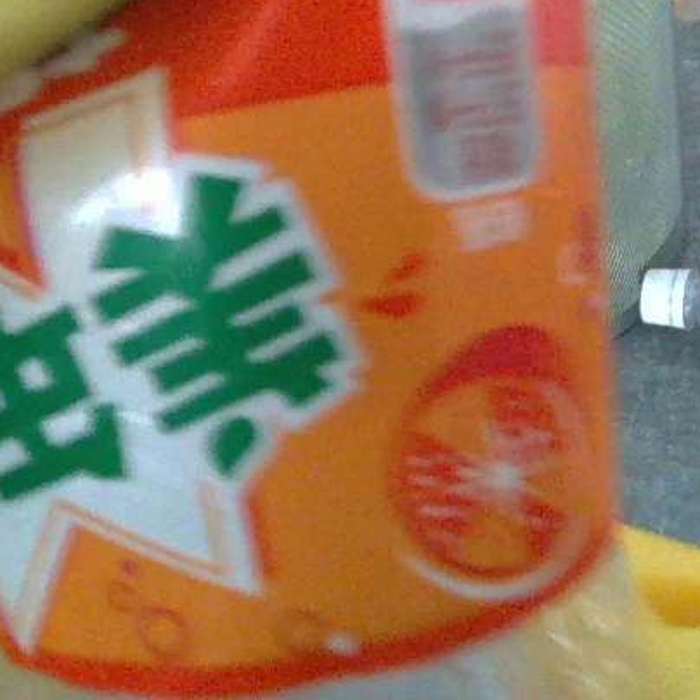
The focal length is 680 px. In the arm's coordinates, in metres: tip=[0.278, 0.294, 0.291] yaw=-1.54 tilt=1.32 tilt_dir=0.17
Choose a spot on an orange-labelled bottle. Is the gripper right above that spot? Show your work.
Orange-labelled bottle: pixel (257, 354)
Spot straight below the gripper: (300, 533)
Gap right in the picture ≈ 0.021 m (measured parallel to the ground, though from here the point appears left of the landing spot)
Gap up in the picture ≈ -0.011 m (measured parallel to the ground, though from here the point appears above the landing spot)
Picture right, in the arm's axes = (cos(yaw), sin(yaw)) = (cos(-1.54), sin(-1.54)) = (0.031, -1.000)
Picture up, in the arm's axes = (-sin(yaw), cos(yaw)) = (1.000, 0.031)
Move = gap right × picture right + gap up × picture up = 0.021 × (0.031, -1.000) + (-0.011) × (1.000, 0.031) = (-0.010, -0.021) m
Goal = tip + move = (0.278, 0.294) + (-0.010, -0.021) = (0.268, 0.273) m
Distance to move = √((-0.010)² + (-0.021)²) = 0.023 m
Lined up (within 0.02 m)? 0.023 ≥ 0.02, so no
